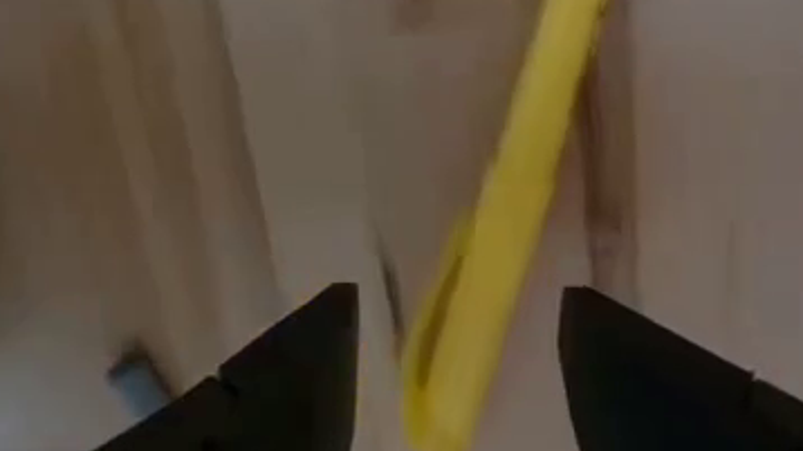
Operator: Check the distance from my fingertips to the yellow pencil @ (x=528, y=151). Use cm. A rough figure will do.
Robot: 3 cm in a straight line.
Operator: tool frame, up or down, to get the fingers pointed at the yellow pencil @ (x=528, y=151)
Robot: Move up.
